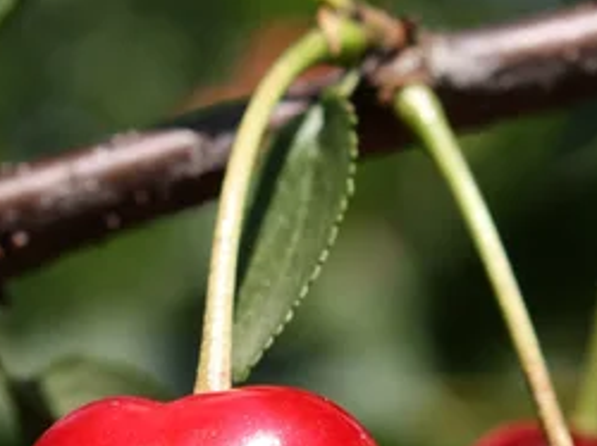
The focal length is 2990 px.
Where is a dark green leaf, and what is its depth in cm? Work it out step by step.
Location: (292, 223)
Edges: (239, 380), (337, 94)
Span in the image = √((337 - 239)² + (380 - 94)²) = 302 px
Actual span ≈ 1.7 cm
Distance from the camera = focal length × actual span / span in the image = 2990 × 1.7 / 302 = 16.8 cm
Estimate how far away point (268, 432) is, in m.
0.152
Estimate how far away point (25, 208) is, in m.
0.183
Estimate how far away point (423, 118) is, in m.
0.179
